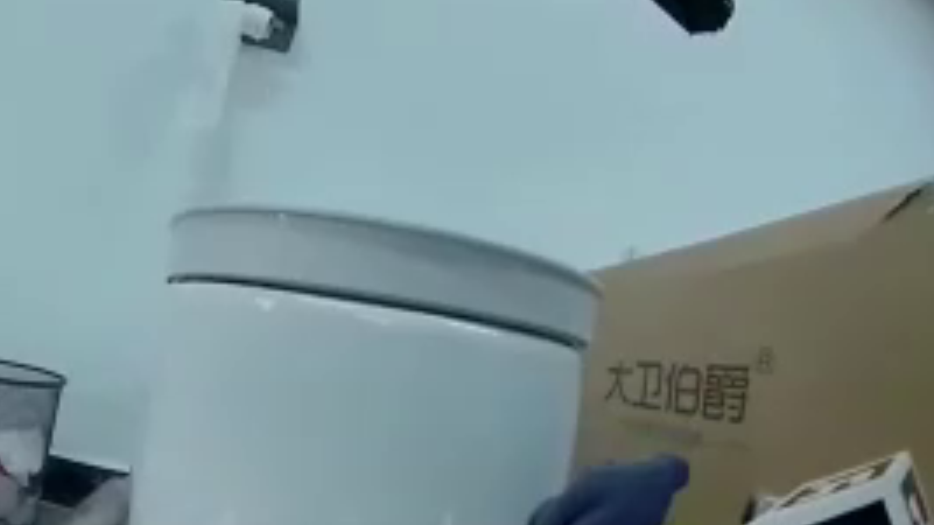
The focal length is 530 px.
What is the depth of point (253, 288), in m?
0.269
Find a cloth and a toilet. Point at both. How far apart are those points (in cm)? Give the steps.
Cloth: at (613, 509), depth: about 24.2 cm
Toilet: at (355, 379), depth: about 25.7 cm
Difference in the image plane: about 14.3 cm
Depth difference = 25.7 - 24.2 = 1.5 cm
Straight-line distance = sqrt(difference in the image plane^2 + depth difference^2) = sqrt(14.3^2 + 1.5^2) = 14.4 cm
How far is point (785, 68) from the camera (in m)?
1.466
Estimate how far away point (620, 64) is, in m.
1.285
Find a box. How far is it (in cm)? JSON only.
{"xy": [830, 341], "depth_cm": 50.3}
